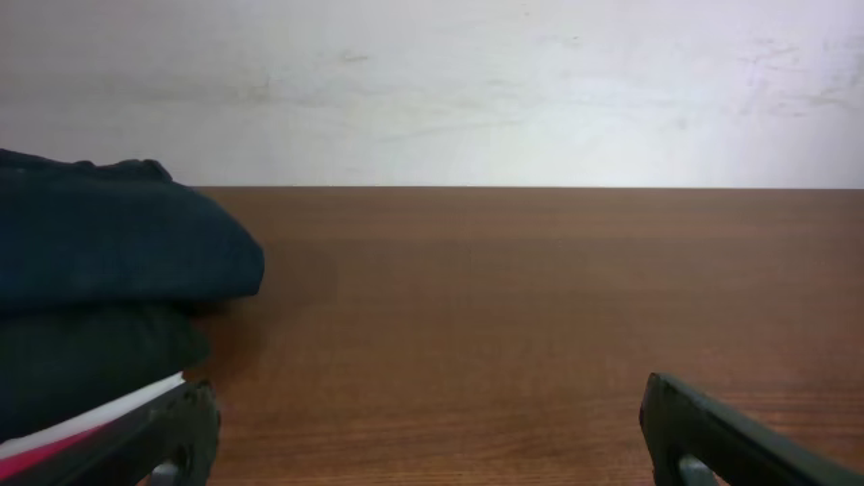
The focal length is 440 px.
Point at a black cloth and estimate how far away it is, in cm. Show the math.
Pixel: (85, 353)
Opposite edges: (80, 308), (106, 402)
Size in pixels = sqrt((106 - 80)^2 + (402 - 308)^2) = 98 px
Actual size ≈ 5.4 cm
Distance = focal length * actual size / size in pixels = 440 * 5.4 / 98 = 24.2 cm
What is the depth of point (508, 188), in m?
0.635
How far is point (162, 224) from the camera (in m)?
0.280
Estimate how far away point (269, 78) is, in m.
0.545
